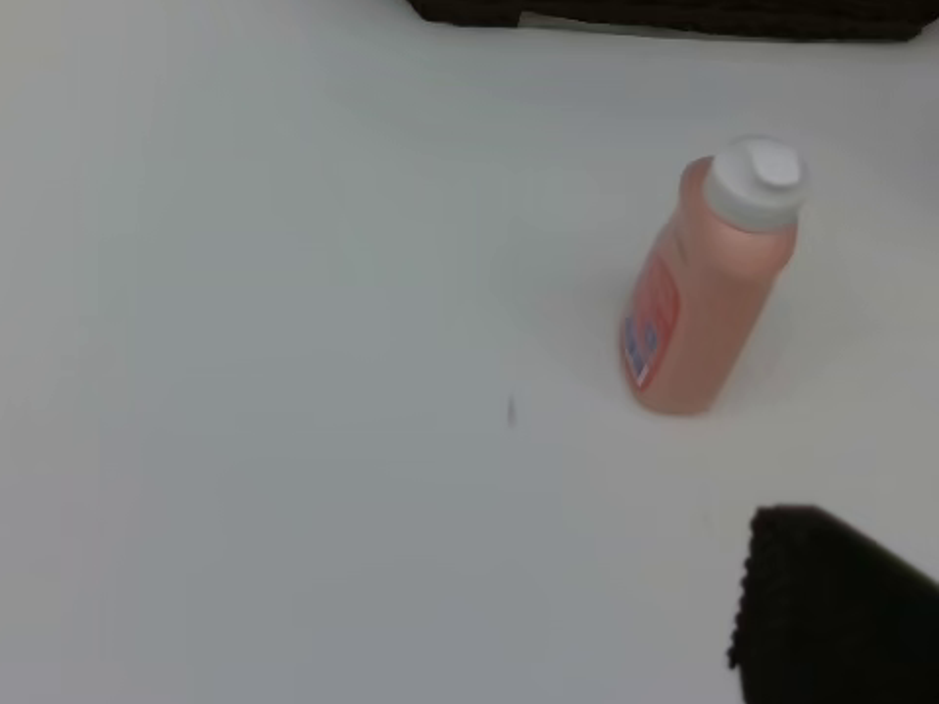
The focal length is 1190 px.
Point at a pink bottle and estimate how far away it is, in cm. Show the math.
Position in the image: (708, 291)
Endpoints: (651, 248), (768, 300)
Span in pixels = √((768 - 651)² + (300 - 248)²) = 128 px
Physical span ≈ 3.9 cm
Depth = focal length × physical span / span in pixels = 1190 × 3.9 / 128 = 36.3 cm
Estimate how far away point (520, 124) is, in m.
0.498
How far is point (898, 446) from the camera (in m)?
0.405
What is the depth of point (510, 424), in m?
0.409
